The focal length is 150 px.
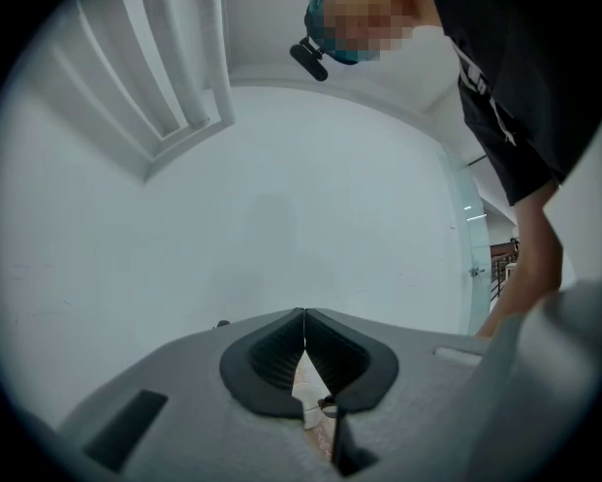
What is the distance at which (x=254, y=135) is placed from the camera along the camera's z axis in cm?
74.1

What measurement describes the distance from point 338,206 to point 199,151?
2.852ft

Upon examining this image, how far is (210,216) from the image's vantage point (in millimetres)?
642

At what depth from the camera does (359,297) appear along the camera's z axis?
696 millimetres

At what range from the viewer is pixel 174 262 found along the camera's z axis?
581 millimetres

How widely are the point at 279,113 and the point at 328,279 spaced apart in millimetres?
1086

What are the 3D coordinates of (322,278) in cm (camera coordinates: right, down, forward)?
(10.2, 18.1, 68.2)

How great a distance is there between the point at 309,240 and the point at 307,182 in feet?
1.01

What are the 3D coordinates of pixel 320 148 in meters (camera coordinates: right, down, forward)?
(0.116, -0.558, 0.792)

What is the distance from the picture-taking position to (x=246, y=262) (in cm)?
64.0

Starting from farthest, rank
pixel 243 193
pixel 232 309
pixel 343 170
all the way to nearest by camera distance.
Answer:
pixel 343 170
pixel 243 193
pixel 232 309

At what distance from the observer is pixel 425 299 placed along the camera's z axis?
2.508 feet

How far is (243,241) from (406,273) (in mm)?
934

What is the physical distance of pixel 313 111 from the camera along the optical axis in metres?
0.84

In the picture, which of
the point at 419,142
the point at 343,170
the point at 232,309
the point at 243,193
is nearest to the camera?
the point at 232,309

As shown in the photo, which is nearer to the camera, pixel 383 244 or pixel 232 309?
pixel 232 309

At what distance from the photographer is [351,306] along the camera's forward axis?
681 millimetres

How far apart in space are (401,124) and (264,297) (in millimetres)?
1830

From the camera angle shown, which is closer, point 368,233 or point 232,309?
point 232,309

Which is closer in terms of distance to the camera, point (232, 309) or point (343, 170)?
point (232, 309)

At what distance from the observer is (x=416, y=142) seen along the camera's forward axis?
39.40 inches

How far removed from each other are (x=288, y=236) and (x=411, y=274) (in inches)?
31.00

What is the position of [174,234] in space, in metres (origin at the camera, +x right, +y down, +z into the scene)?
(-0.634, -0.032, 0.599)
